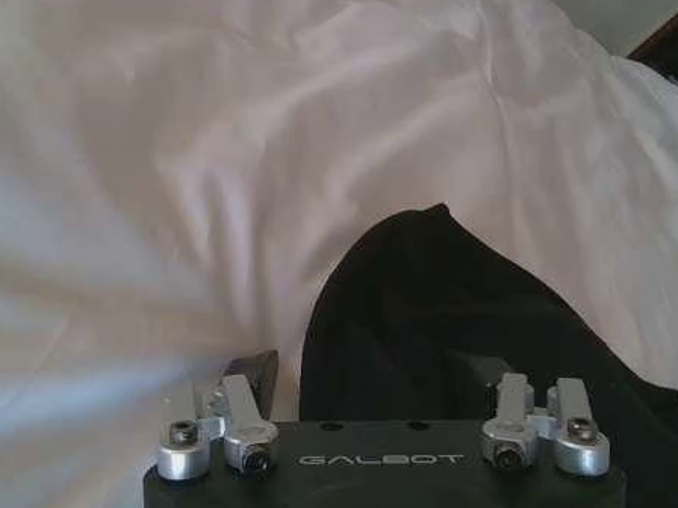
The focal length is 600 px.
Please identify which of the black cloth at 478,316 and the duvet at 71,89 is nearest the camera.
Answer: The duvet.
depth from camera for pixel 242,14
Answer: 36.0 cm.
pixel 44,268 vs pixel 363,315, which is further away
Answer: Pixel 363,315.
